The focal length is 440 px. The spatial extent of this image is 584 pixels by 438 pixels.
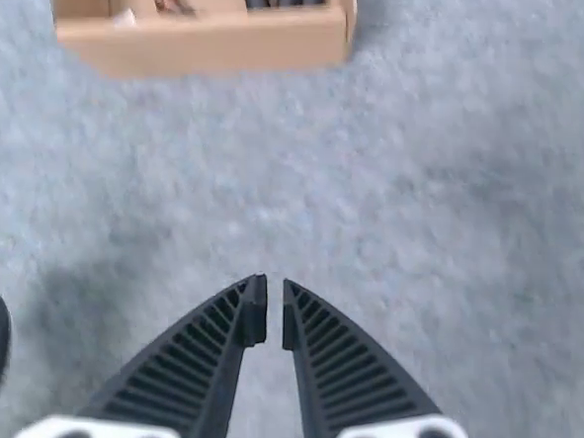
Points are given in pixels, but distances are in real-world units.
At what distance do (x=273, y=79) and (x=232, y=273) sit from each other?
0.488 feet

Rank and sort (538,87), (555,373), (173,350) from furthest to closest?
(538,87) > (555,373) > (173,350)

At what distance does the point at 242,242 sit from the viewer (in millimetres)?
323

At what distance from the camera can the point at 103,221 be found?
33.4cm

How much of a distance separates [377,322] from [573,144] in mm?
187

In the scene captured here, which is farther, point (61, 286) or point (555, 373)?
point (61, 286)

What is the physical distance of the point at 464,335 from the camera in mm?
301

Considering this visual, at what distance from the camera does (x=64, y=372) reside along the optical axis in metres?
0.32

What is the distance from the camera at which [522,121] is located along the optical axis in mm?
316

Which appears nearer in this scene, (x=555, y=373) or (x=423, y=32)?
(x=555, y=373)

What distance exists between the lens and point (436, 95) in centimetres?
32.5

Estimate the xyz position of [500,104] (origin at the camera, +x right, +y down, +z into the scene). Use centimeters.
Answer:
(15.1, -8.3, 32.0)

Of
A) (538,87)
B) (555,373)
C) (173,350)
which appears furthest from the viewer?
(538,87)

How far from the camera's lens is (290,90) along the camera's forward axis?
13.23 inches

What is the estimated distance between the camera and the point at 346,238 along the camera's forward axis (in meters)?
0.32

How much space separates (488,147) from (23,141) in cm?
34.9

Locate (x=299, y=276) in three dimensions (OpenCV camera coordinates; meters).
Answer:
(0.006, 0.041, 0.316)

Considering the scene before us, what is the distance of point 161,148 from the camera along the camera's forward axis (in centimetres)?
33.8

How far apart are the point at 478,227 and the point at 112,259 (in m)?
0.26

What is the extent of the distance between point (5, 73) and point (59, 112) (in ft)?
0.19

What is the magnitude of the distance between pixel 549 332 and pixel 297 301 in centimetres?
25.1

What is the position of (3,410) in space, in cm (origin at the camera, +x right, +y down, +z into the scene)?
(-20.4, 13.6, 32.0)

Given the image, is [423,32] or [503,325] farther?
[423,32]
